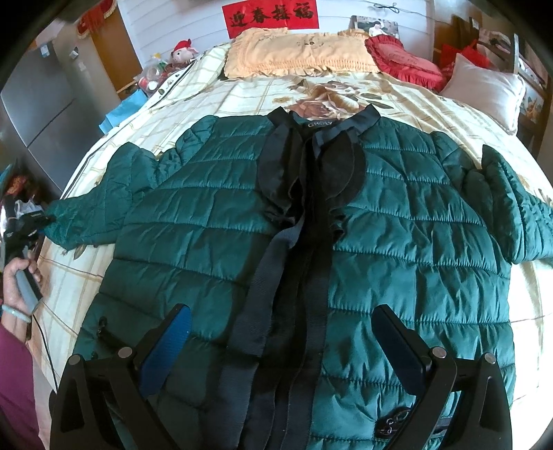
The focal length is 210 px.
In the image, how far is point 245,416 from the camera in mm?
108

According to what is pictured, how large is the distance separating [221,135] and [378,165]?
0.219 m

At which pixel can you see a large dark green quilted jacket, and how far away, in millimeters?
[397,221], 172 millimeters

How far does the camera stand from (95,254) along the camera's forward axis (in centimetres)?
24.7

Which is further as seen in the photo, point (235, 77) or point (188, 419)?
point (235, 77)

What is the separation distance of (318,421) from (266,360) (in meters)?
0.056

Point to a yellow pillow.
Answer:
(297, 52)

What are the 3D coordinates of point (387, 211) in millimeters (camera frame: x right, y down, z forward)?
(103, -32, 181)

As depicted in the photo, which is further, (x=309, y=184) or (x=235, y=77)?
(x=235, y=77)

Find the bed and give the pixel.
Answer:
(242, 89)

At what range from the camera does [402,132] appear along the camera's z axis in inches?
8.67

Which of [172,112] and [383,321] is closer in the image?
[383,321]

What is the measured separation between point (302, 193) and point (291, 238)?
0.153ft

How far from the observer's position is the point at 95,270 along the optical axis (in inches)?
9.00

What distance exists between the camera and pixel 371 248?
15.8 cm

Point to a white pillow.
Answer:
(483, 89)

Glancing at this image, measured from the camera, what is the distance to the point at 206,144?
0.270 m

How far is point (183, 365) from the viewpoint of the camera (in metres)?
0.126

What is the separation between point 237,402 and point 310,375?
52 millimetres

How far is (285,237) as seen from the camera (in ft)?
0.541

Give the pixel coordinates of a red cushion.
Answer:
[401,59]

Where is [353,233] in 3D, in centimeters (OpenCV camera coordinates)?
(6.2, -1.0, 16.7)
